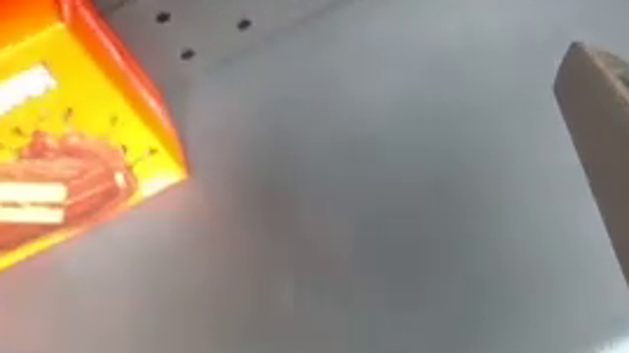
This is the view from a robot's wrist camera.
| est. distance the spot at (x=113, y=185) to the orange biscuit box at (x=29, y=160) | 3.6 cm |
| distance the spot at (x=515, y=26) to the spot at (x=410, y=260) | 9.7 cm |
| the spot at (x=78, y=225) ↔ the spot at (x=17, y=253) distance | 2.5 cm |
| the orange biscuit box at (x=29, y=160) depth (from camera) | 23.0 cm |
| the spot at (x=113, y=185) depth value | 25.9 cm |
